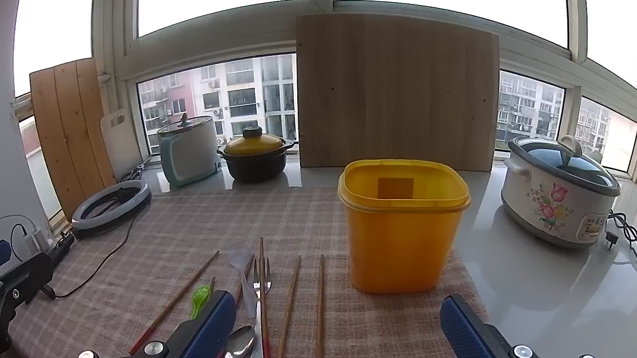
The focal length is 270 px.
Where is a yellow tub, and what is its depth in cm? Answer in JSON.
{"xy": [403, 207], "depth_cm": 24.4}
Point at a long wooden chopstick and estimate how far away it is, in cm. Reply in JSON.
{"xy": [293, 284], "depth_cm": 34.3}
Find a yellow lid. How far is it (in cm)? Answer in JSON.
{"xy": [253, 143], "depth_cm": 60.0}
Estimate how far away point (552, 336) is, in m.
0.239
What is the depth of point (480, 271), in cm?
35.4
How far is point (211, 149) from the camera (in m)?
0.662
